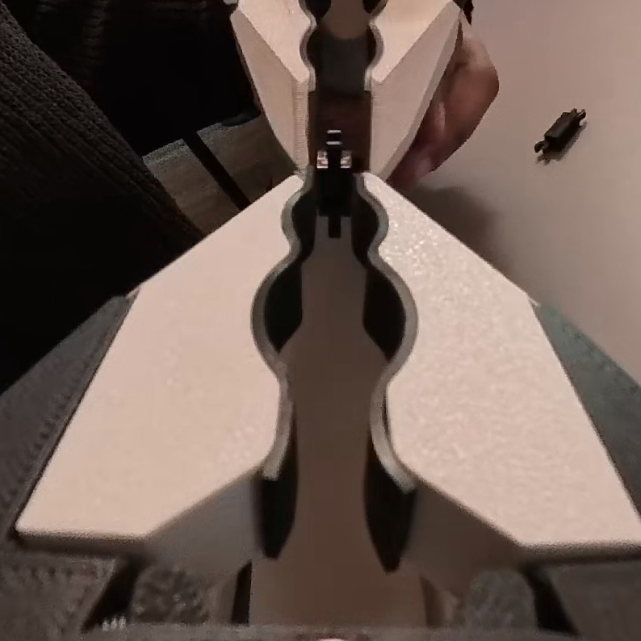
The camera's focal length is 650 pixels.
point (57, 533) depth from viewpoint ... 0.068 meters
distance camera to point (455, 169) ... 0.299 meters
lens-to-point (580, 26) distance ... 0.320 meters
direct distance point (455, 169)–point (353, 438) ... 0.139 meters
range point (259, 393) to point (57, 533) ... 0.026 meters
